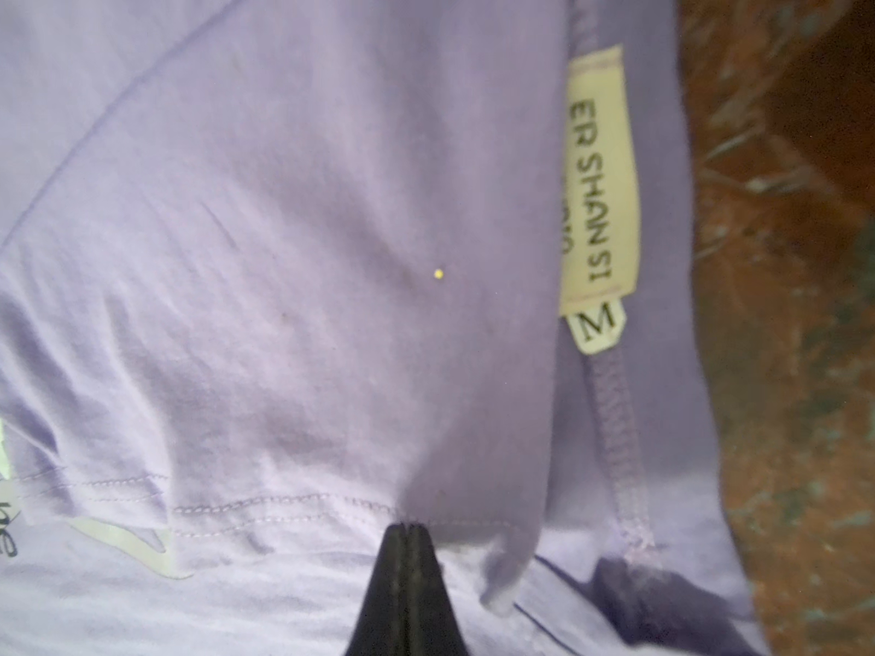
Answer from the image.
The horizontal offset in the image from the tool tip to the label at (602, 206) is 3.9 centimeters right.
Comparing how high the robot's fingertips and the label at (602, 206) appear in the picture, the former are lower.
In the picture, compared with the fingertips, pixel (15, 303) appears higher.
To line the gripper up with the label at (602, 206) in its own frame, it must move 7.6 centimeters up.
